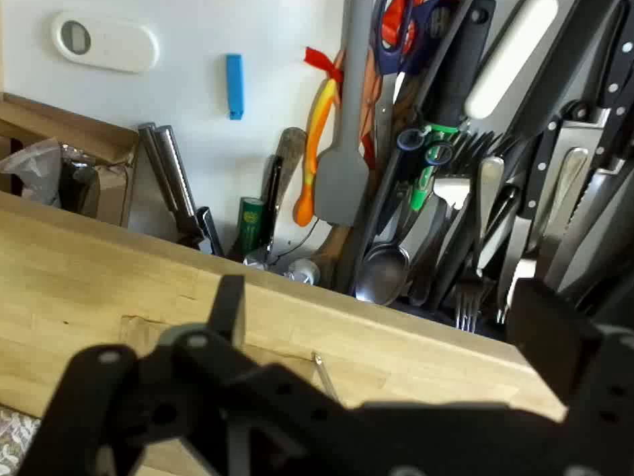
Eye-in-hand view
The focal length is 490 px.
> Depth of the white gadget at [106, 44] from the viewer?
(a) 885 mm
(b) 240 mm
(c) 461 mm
(c) 461 mm
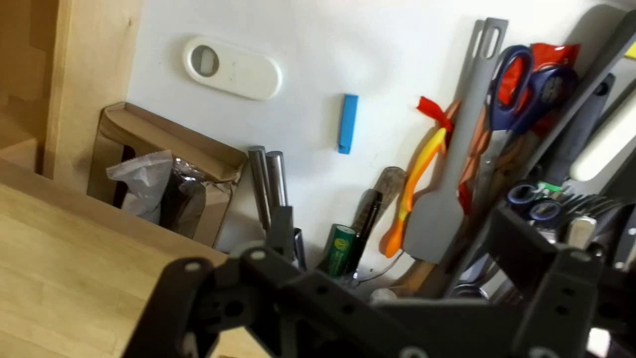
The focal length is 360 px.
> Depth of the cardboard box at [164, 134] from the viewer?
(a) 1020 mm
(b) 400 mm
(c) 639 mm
(b) 400 mm
